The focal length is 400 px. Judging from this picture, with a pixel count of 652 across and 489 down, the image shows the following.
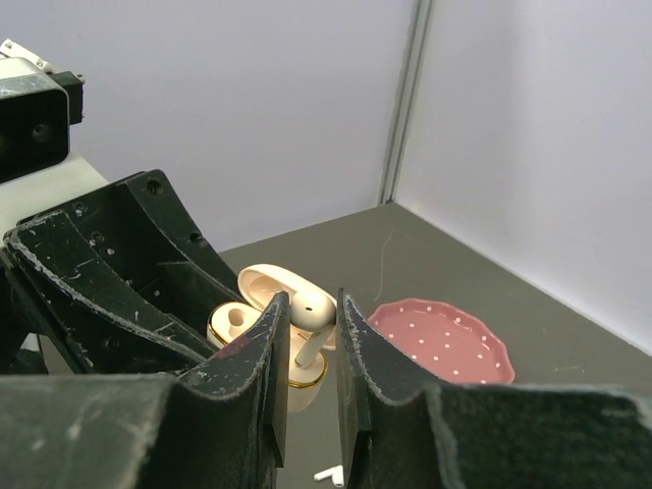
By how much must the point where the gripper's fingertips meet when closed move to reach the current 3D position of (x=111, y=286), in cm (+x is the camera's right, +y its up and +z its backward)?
(-8.4, 0.4, -1.4)

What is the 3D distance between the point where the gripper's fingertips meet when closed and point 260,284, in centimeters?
3.4

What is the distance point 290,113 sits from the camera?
71.0 centimetres

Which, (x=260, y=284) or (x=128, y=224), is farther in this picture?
(x=128, y=224)

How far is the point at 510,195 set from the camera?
2.404ft

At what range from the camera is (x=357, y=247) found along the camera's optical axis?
2.469ft

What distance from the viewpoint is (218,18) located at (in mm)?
563

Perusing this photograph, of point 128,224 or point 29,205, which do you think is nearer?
point 29,205

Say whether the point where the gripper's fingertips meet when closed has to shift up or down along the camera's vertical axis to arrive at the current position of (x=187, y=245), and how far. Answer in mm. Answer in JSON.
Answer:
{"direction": "up", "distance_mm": 22}

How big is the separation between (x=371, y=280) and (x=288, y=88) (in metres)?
0.357

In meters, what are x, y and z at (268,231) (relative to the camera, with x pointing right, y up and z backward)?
(-0.116, 0.032, -0.809)

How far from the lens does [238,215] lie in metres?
0.747

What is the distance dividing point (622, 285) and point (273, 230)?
24.14 inches

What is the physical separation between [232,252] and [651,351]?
0.682 meters

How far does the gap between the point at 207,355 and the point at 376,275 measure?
1.776 ft

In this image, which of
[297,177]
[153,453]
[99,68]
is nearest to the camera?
[153,453]

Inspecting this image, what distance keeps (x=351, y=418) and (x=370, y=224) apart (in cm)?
77.5

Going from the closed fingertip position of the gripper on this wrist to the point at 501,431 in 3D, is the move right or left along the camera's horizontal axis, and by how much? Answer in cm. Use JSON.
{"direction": "right", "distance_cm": 1.8}

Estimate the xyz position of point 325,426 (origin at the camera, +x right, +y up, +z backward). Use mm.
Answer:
(0, -197, -438)

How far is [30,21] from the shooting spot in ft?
1.469

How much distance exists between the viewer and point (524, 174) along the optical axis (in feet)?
2.305

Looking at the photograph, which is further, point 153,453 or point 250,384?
point 250,384

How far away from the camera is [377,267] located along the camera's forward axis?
27.71 inches

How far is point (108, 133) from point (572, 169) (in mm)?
705

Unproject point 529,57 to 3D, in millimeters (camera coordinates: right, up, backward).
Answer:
(331, 310, -643)

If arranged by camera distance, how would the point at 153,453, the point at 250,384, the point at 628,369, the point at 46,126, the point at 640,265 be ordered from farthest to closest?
the point at 640,265
the point at 628,369
the point at 46,126
the point at 250,384
the point at 153,453

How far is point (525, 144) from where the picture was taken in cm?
68.7
